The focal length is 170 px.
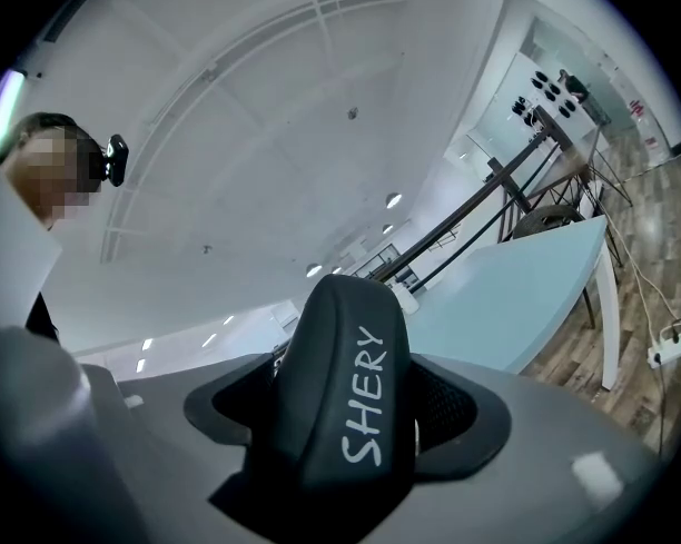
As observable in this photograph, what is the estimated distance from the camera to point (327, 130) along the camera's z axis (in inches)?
107.43

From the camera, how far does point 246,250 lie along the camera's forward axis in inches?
158.26

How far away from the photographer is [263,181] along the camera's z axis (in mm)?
2844

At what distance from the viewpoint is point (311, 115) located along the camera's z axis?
88.64 inches

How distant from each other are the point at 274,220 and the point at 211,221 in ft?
5.032

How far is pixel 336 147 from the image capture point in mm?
3228

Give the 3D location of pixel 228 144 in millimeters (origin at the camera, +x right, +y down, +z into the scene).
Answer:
(-1629, -1882, 1837)

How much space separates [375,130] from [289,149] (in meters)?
2.208

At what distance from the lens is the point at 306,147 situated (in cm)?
280.2

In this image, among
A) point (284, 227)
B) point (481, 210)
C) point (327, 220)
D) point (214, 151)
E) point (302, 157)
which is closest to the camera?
point (214, 151)

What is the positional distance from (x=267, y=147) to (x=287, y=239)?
9.352 feet

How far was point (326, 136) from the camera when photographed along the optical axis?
282.8cm

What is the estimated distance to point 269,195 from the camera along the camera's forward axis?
3220mm

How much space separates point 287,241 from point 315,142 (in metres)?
2.938

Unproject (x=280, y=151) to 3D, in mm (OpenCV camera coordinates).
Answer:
(-1059, -2161, 2554)

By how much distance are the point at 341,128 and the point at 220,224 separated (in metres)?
3.117

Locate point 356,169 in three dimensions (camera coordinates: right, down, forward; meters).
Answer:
(0.454, -2.828, 4.232)

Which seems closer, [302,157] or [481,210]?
[481,210]

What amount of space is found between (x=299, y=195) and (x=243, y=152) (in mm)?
1790

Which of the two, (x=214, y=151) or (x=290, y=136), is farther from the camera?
(x=290, y=136)

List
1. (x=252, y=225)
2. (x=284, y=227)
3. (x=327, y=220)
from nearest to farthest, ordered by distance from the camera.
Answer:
(x=252, y=225)
(x=284, y=227)
(x=327, y=220)

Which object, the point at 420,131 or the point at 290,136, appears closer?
the point at 290,136

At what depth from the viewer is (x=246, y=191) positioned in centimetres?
276.6
